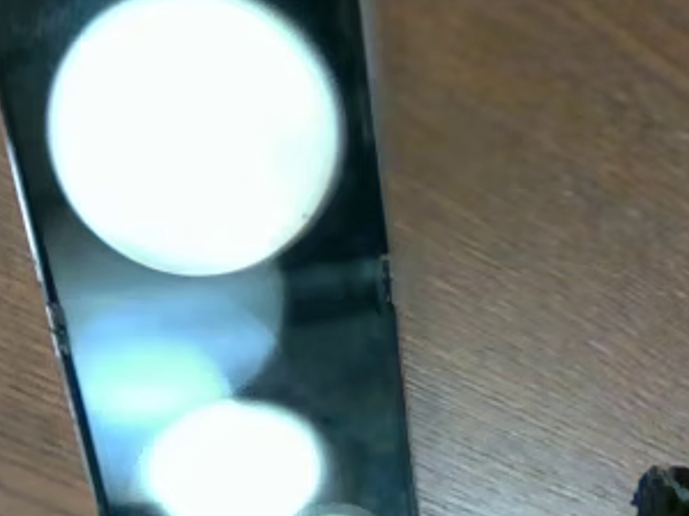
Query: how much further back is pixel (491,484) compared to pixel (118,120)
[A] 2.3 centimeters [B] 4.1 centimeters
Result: B
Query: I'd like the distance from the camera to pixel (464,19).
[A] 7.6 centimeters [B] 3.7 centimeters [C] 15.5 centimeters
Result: C
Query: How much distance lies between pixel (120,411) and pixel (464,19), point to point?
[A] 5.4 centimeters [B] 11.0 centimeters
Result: B
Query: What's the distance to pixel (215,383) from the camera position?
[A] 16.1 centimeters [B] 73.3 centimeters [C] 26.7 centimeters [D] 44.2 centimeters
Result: A
